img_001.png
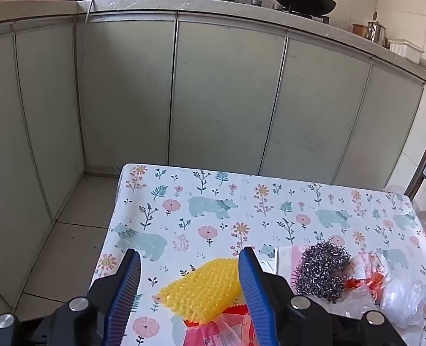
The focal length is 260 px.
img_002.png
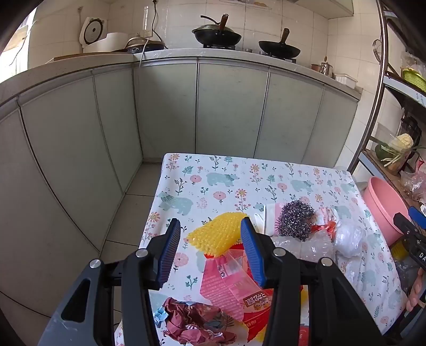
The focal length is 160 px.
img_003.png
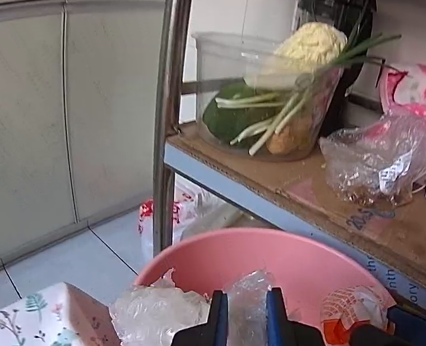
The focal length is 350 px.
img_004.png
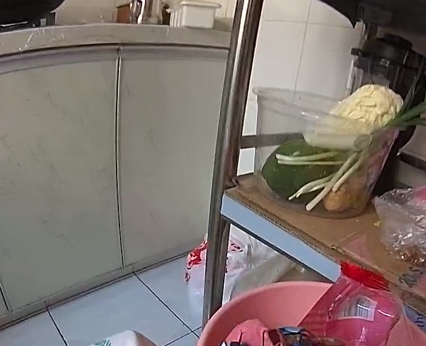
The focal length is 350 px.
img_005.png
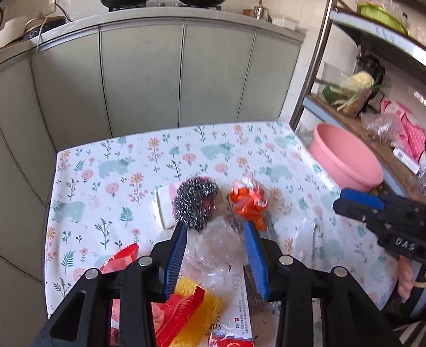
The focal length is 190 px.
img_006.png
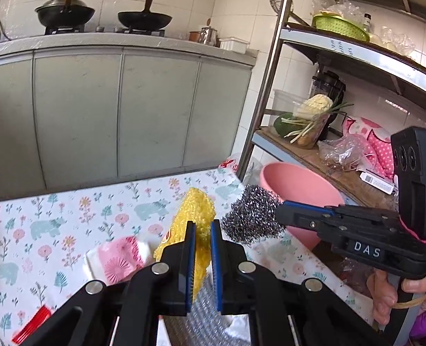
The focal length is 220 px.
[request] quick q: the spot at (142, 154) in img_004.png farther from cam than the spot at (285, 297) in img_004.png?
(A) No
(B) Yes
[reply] B
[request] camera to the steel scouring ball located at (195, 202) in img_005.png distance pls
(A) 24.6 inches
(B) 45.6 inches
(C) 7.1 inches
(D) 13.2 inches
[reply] C
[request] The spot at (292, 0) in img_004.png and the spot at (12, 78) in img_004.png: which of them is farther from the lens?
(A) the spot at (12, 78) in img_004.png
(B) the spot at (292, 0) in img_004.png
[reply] B
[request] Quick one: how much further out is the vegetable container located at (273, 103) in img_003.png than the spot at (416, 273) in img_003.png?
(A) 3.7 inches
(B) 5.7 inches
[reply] B
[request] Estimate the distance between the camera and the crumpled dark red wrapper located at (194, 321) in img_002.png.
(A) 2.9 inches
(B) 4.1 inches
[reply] B
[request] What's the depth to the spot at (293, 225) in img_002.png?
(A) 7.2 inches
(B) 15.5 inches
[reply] A
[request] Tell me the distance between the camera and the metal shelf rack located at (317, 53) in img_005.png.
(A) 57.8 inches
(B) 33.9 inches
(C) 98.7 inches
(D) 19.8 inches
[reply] D
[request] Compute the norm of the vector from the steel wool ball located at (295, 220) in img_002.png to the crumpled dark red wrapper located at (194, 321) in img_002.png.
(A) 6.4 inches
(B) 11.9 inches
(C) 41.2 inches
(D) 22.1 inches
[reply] A
